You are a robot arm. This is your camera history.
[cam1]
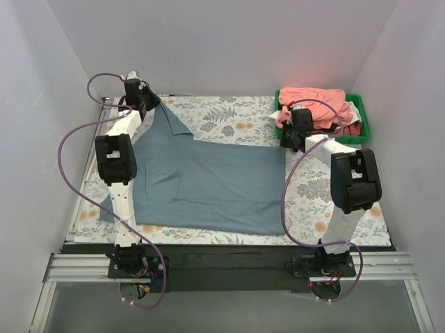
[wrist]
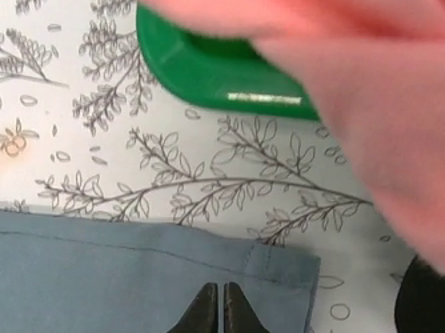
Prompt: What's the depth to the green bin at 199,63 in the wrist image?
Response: 11.6 cm

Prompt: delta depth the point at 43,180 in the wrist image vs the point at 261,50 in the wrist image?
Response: 9.9 cm

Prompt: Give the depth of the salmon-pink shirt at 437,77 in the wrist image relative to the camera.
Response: 7.4 cm

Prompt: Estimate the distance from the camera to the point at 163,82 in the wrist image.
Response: 11.8 cm

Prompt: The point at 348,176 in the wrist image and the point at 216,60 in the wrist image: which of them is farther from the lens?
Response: the point at 348,176 in the wrist image

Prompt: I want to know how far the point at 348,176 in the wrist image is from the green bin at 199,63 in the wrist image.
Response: 7.6 cm

